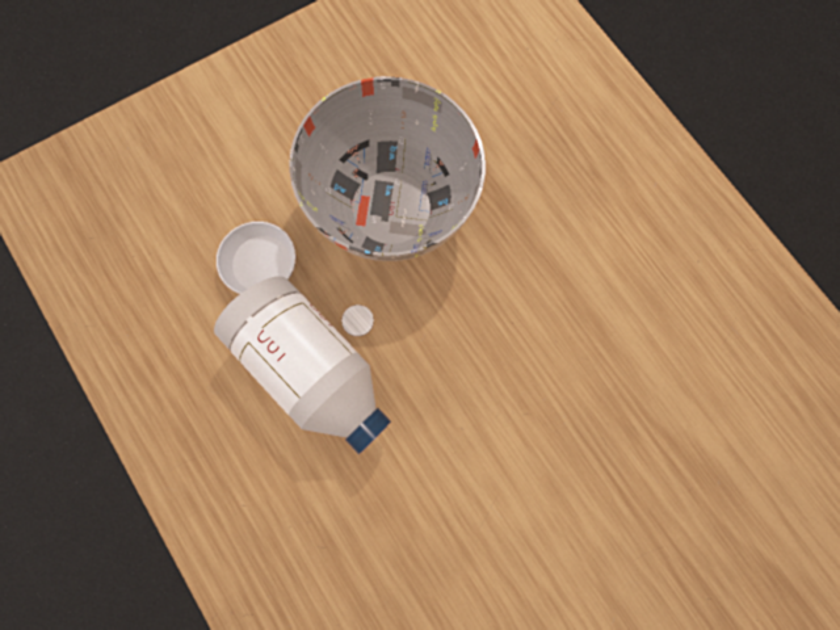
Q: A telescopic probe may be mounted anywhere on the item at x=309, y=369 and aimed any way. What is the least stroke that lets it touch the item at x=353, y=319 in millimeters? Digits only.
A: 14
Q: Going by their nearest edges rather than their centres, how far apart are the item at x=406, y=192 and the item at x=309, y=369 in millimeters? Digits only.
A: 41
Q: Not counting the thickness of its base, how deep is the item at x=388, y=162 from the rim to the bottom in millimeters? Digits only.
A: 66
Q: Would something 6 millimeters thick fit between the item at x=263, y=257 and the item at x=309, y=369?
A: no
